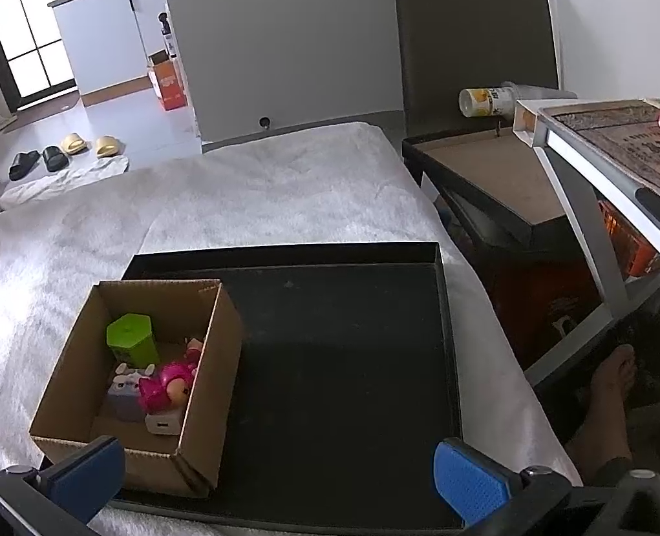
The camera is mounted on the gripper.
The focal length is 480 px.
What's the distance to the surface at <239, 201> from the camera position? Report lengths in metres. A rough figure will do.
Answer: around 0.68 metres
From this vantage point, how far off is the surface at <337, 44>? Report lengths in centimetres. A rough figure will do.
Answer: around 152 centimetres
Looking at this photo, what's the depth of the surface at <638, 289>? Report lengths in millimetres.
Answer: around 629 millimetres
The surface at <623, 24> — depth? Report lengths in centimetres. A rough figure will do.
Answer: around 66 centimetres
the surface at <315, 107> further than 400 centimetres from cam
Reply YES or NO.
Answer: NO
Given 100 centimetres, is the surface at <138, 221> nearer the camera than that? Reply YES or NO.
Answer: YES
